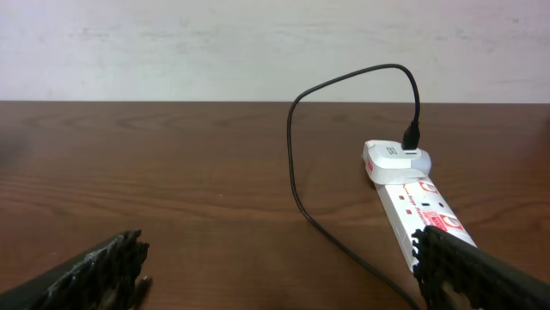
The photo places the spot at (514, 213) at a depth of 32.1 cm.
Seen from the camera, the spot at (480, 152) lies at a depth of 42.4 cm.
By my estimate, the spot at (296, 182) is 37.2 cm from the camera.
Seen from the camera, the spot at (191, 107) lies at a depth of 59.9 cm.
